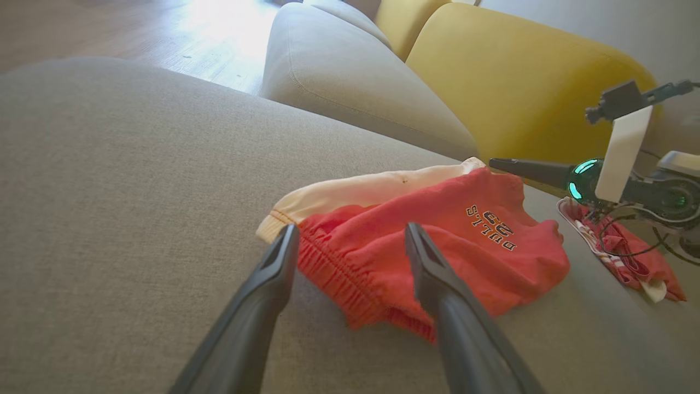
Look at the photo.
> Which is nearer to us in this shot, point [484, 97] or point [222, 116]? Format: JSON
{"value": "point [222, 116]"}
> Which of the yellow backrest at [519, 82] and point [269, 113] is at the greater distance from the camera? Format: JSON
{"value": "yellow backrest at [519, 82]"}
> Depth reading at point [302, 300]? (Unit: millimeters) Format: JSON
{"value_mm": 156}
